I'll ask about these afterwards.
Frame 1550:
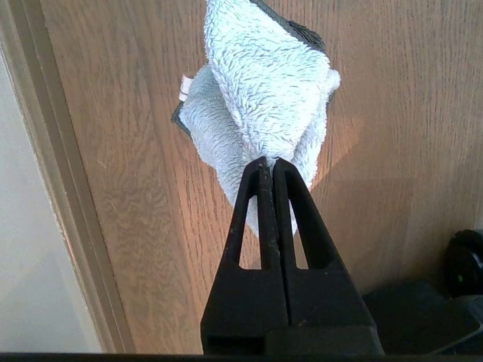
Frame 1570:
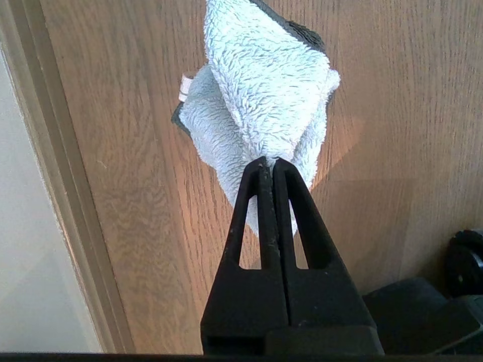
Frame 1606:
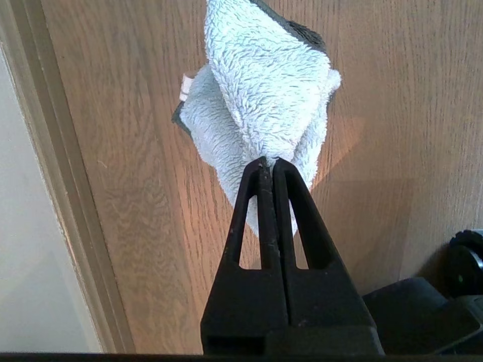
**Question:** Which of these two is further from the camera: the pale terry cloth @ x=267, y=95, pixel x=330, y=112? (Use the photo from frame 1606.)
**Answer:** pixel x=330, y=112

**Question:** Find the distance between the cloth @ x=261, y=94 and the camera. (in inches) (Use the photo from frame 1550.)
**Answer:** 5.4 inches

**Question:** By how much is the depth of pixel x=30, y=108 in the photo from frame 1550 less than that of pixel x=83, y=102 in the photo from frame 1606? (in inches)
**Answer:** 2.6 inches

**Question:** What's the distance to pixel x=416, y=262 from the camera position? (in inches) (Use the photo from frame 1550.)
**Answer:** 21.9 inches

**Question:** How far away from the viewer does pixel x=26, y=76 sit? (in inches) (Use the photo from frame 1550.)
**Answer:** 14.9 inches

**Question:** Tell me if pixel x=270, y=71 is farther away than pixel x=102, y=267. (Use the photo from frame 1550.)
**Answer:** no

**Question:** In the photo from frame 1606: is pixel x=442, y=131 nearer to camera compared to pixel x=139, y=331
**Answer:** yes

